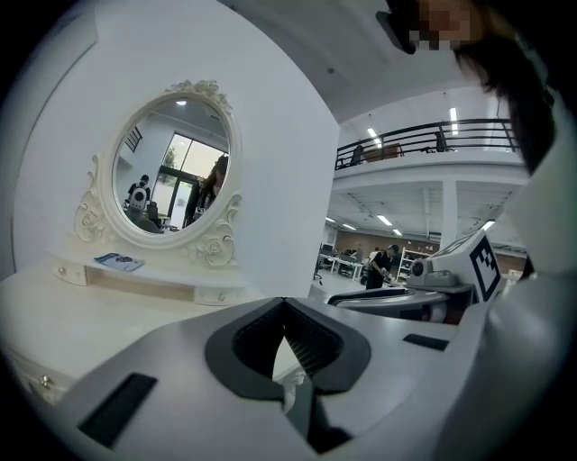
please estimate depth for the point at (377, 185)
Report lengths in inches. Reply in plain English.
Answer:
Somewhere near 94.5 inches.
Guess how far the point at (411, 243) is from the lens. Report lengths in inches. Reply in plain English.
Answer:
Approximately 174.0 inches.
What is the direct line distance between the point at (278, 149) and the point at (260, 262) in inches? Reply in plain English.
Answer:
It comes to 22.5 inches.
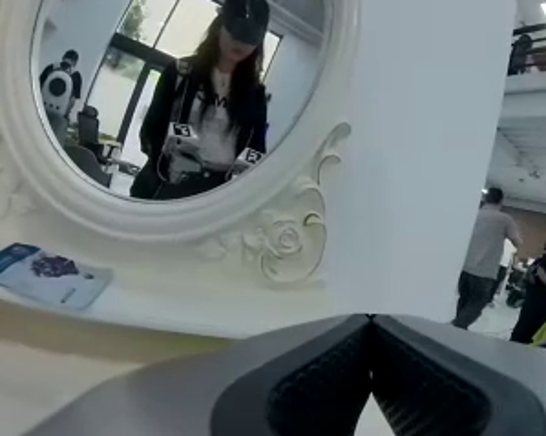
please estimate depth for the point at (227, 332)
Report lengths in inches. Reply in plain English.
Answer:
Somewhere near 13.9 inches.
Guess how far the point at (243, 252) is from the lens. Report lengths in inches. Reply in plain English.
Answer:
Approximately 18.2 inches.
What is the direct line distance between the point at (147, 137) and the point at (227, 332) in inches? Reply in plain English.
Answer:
It comes to 11.4 inches.
